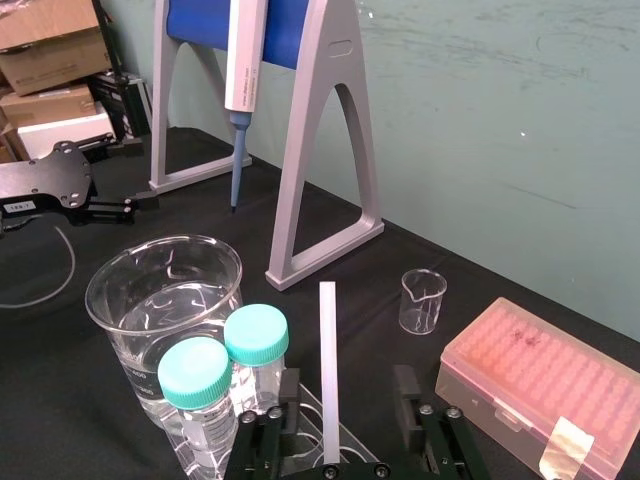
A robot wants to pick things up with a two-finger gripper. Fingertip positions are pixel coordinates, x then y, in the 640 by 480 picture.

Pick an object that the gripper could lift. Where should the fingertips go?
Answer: [[296, 401], [361, 400]]

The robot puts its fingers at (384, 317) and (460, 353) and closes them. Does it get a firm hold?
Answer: No

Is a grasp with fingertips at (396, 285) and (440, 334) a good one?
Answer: Yes

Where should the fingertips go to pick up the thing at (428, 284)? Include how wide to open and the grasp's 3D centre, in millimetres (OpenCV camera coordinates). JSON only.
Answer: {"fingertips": [[387, 300], [451, 314]], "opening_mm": 59, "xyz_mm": [88, 56, 363]}

